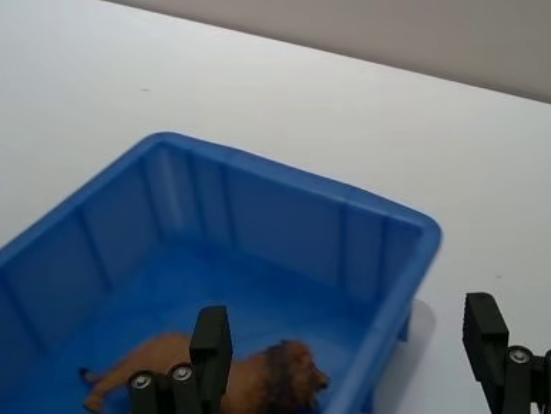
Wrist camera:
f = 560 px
<question>Which object has the greater depth, pixel column 190, row 372 or pixel column 508, row 298?</question>
<answer>Pixel column 508, row 298</answer>
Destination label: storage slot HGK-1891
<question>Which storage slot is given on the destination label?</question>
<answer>HGK-1891</answer>
<question>What distance is the box at column 306, row 188 from the camera at?</question>
<answer>Approximately 11.4 inches</answer>
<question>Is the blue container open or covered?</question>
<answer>It is open at the top, with no lid on it.</answer>
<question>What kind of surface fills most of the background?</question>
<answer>It is a plain, flat white surface, like a tabletop.</answer>
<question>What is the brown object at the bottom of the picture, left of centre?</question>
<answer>It is a toy lion with a dark mane.</answer>
